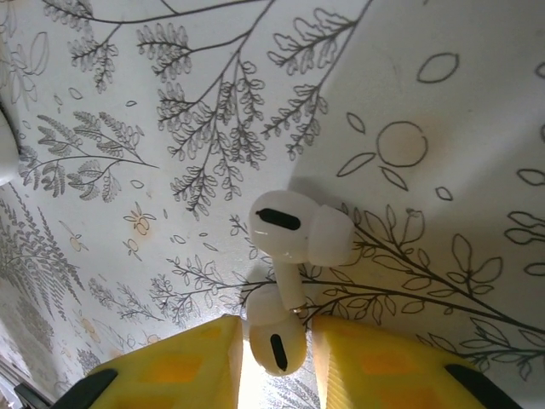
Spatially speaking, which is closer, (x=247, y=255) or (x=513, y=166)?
(x=513, y=166)

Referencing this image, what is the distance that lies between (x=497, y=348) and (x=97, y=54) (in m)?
0.126

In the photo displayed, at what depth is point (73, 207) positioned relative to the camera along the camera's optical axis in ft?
0.481

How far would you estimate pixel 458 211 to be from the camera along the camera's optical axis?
60mm

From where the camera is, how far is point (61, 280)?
0.636ft

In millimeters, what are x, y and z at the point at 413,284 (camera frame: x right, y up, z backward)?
(30, -17, -71)

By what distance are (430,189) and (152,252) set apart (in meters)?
0.100

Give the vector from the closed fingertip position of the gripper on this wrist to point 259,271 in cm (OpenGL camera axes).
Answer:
(-0.6, 1.6, -0.2)

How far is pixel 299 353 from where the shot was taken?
88 mm

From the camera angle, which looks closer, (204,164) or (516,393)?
(516,393)

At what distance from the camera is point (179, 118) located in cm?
8.9

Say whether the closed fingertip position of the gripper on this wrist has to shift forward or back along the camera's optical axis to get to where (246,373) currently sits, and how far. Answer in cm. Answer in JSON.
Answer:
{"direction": "forward", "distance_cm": 2.8}

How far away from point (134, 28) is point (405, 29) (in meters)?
0.068

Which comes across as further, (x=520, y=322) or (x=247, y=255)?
(x=247, y=255)

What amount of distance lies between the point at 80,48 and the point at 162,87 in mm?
36

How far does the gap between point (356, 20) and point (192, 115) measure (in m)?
0.047

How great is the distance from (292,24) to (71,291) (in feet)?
0.649

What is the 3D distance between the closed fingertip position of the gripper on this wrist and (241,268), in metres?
0.021

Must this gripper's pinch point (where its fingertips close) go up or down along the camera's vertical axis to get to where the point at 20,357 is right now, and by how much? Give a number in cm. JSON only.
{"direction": "down", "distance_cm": 13.8}

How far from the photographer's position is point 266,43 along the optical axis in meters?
0.068

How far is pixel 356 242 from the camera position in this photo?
0.245 feet

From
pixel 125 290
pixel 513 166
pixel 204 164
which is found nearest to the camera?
pixel 513 166

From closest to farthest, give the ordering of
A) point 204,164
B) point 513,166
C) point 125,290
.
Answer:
point 513,166, point 204,164, point 125,290

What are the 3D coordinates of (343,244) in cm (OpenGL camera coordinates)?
(1.4, -0.8, -6.8)

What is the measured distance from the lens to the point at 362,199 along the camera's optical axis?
0.070 metres

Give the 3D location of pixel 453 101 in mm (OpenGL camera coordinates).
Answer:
(29, 17, -54)

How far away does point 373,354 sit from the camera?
7.1 cm
